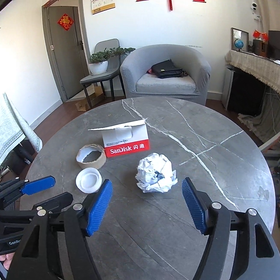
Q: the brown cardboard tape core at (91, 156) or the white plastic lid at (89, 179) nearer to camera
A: the white plastic lid
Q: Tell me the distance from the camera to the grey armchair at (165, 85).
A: 943 mm
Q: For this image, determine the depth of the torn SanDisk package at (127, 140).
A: 218 mm
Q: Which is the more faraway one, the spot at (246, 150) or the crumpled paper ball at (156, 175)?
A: the spot at (246, 150)
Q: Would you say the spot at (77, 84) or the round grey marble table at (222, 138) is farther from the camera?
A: the spot at (77, 84)
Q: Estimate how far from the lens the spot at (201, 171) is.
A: 174 mm
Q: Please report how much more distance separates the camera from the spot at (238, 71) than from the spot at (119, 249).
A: 805 mm
